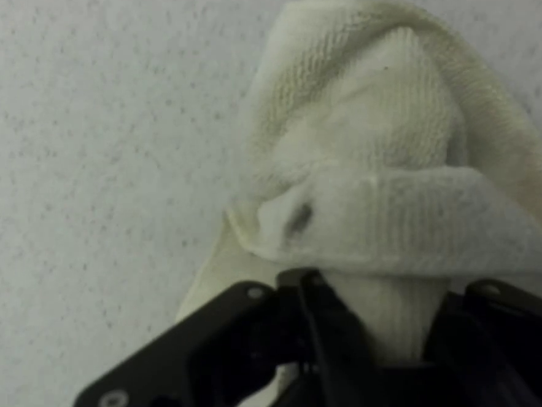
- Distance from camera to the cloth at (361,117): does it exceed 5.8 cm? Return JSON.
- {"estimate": true}
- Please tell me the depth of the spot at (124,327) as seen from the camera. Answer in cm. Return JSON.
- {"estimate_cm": 22.2}
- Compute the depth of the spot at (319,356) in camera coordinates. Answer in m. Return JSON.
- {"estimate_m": 0.092}
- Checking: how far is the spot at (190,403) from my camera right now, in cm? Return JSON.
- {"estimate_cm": 8.3}
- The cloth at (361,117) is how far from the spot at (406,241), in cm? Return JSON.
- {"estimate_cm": 4.2}
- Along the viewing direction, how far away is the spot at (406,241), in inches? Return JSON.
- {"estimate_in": 4.8}
